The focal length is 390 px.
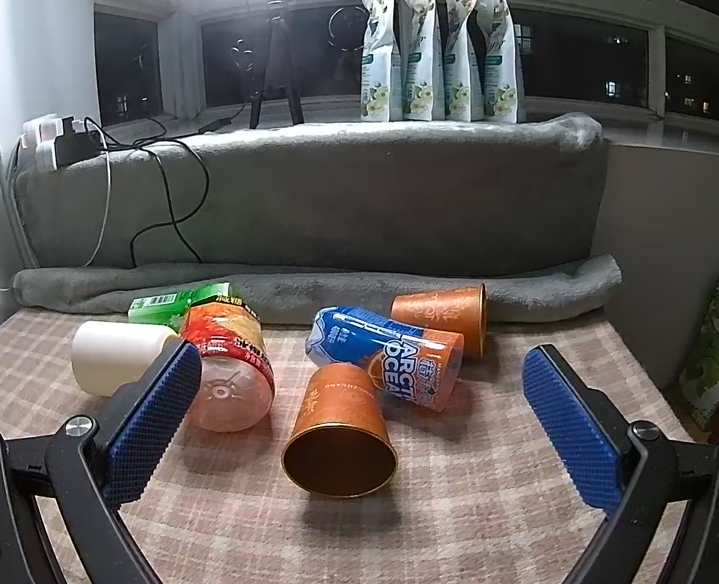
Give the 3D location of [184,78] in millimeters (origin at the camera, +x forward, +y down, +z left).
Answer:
(970, -631, 540)

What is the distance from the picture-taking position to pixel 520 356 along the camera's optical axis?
35.1cm

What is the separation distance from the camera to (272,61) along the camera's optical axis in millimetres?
410

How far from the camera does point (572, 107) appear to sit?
3.235 feet

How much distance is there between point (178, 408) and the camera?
0.320 ft

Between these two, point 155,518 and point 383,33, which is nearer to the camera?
point 155,518

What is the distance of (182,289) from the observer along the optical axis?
420 millimetres

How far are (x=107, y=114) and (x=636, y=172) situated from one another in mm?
1073

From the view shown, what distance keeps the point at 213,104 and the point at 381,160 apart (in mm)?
963

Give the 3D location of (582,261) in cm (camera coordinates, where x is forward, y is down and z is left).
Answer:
(41.1, -2.8, -26.6)

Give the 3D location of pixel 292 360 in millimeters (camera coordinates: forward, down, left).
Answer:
(375, 68, 65)

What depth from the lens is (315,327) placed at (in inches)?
12.84

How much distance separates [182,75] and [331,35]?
1.560 feet

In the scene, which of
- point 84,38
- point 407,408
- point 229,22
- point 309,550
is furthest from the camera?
point 229,22

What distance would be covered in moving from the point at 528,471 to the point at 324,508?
0.14m

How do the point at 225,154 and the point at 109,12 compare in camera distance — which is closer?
the point at 225,154

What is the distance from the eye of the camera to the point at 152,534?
0.661ft

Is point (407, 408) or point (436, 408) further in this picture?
point (407, 408)

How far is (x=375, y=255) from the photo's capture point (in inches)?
17.04

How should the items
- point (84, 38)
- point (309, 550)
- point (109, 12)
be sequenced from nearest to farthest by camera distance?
1. point (309, 550)
2. point (84, 38)
3. point (109, 12)

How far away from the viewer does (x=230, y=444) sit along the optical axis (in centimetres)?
28.3

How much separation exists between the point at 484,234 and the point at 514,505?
0.29 m

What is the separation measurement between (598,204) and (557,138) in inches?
3.82
